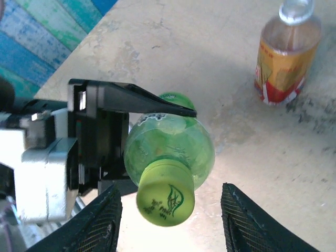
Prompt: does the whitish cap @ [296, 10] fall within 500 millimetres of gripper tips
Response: yes

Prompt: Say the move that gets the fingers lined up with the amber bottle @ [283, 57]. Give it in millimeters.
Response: 134 millimetres to the right, 31 millimetres up

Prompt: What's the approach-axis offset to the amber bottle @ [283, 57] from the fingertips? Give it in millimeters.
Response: 184 millimetres

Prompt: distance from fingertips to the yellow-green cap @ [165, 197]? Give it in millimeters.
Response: 5 millimetres

